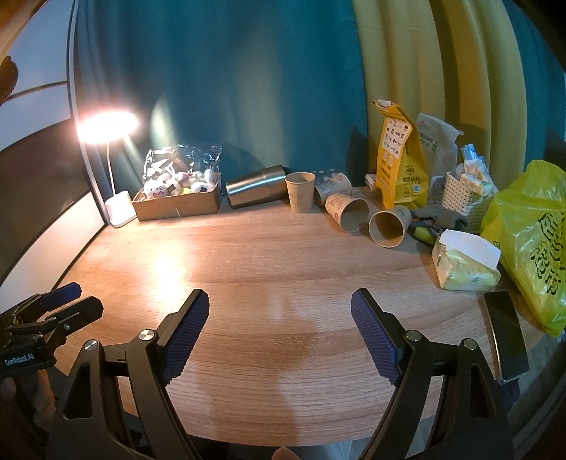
In the actual world, the lit desk lamp near column 118, row 209 is how far from the yellow pouch near column 399, row 166? Answer: approx. 29.9 in
How broad is the steel tumbler near column 256, row 186? Answer: approx. 3.1 in
How far does the steel tumbler near column 256, row 186 extend at its longest? Answer: approx. 5.8 in
which is nearer, the lit desk lamp near column 118, row 209 or the wooden table near column 265, row 268 Answer: the wooden table
Nearer to camera: the steel tumbler near column 256, row 186, or the yellow pouch near column 399, row 166? Answer: the yellow pouch
